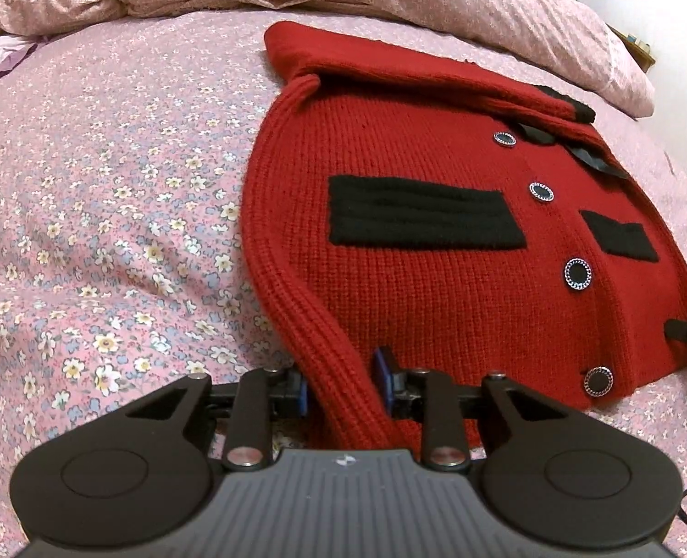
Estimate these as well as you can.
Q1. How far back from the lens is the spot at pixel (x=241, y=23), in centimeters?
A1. The spot at pixel (x=241, y=23) sits about 40.3 cm away.

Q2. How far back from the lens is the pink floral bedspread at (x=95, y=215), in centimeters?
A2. Somewhere near 15.3 cm.

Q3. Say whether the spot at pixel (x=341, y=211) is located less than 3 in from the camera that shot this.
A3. no

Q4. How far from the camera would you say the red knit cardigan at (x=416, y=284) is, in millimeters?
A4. Somewhere near 164 mm.

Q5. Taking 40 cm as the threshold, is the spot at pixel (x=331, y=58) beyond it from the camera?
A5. no

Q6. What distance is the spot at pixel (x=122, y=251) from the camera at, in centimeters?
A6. Maybe 14.5 cm.

